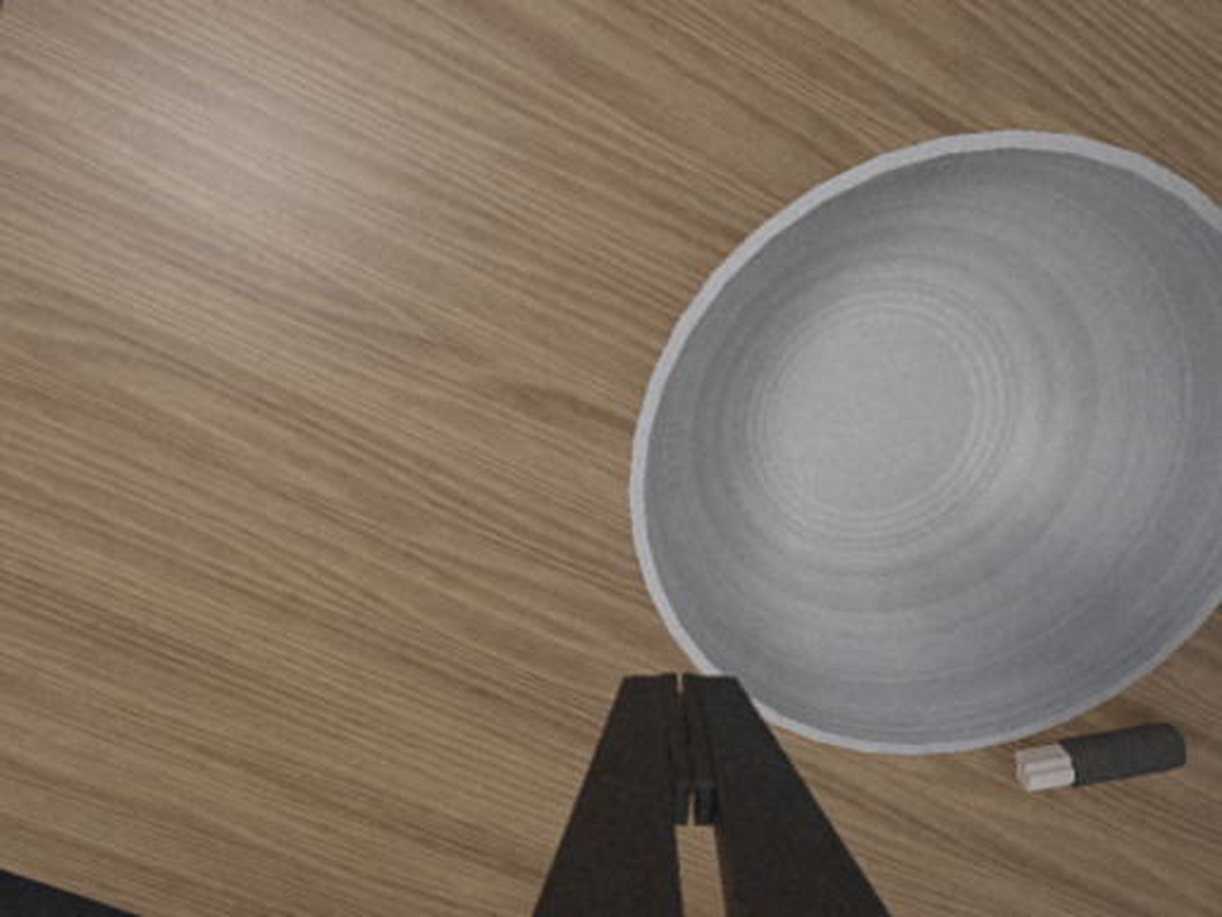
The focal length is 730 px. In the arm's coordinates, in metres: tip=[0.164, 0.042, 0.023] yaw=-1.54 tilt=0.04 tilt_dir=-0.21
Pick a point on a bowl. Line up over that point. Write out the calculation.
Bowl: at (943, 445)
Spot straight below the gripper: (651, 508)
Error right in the image ≈ 0.088 m
Error up in the image ≈ 0.003 m
Image right, in the arm's axes = (cos(yaw), sin(yaw)) = (cos(-1.54), sin(-1.54)) = (0.031, -1.000)
Image up, in the arm's axes = (-sin(yaw), cos(yaw)) = (1.000, 0.031)
Move = error right × image right + error up × image up = 0.088 × (0.031, -1.000) + 0.003 × (1.000, 0.031) = (0.006, -0.088) m
Goal = tip + move = (0.164, 0.042) + (0.006, -0.088) = (0.170, -0.046) m
Distance to move = √(0.006² + (-0.088)²) = 0.088 m
Lined up to begin with (within 0.02 m)? 0.088 ≥ 0.02, so no
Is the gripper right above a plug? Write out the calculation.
Plug: at (1103, 758)
Spot straight below the gripper: (651, 508)
Error right in the image ≈ 0.155 m
Error up in the image ≈ -0.104 m
Image right, in the arm's axes = (cos(yaw), sin(yaw)) = (cos(-1.54), sin(-1.54)) = (0.031, -1.000)
Image up, in the arm's axes = (-sin(yaw), cos(yaw)) = (1.000, 0.031)
Move = error right × image right + error up × image up = 0.155 × (0.031, -1.000) + (-0.104) × (1.000, 0.031) = (-0.099, -0.158) m
Goal = tip + move = (0.164, 0.042) + (-0.099, -0.158) = (0.065, -0.116) m
Distance to move = √((-0.099)² + (-0.158)²) = 0.186 m
Lined up (within 0.02 m)? 0.186 ≥ 0.02, so no
